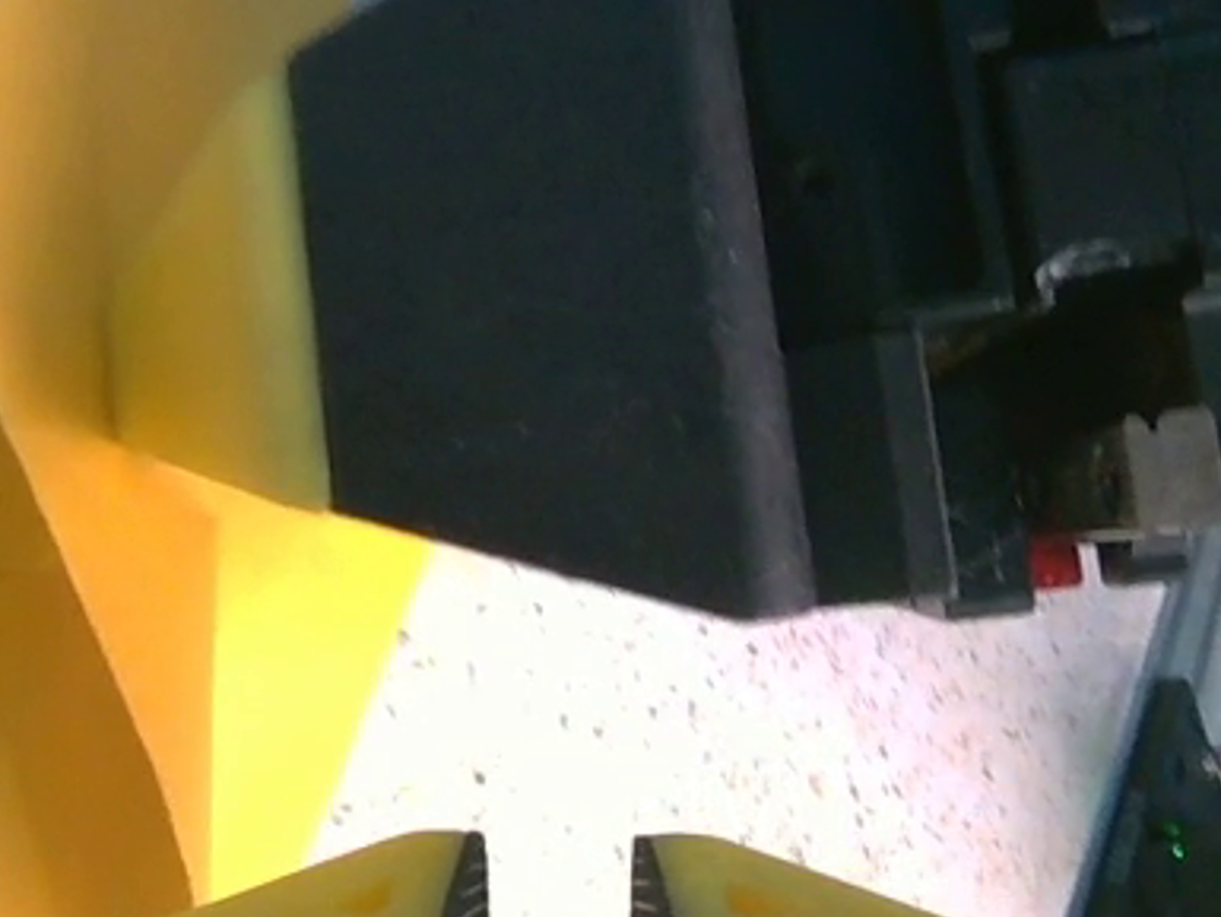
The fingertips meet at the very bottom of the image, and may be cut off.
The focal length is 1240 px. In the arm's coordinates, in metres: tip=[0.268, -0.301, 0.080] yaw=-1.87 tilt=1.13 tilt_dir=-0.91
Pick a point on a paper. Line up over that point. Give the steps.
Paper: pixel (103, 664)
Where the gripper would land: (74, 889)
Gap right in the image ≈ 0.000 m
Gap up in the image ≈ 0.025 m
Image right, in the arm's axes = (cos(yaw), sin(yaw)) = (cos(-1.87), sin(-1.87)) = (-0.295, -0.956)
Image up, in the arm's axes = (-sin(yaw), cos(yaw)) = (0.956, -0.295)
Move = gap right · image right + gap up · image up = 0.000 · (-0.295, -0.956) + 0.025 · (0.956, -0.295) = (0.024, -0.007) m
New position = tip + move = (0.268, -0.301) + (0.024, -0.007) = (0.292, -0.308) m
Distance to move = √(0.024² + (-0.007)²) = 0.025 m
Already lined up (within 0.02 m)? 0.025 ≥ 0.02, so no
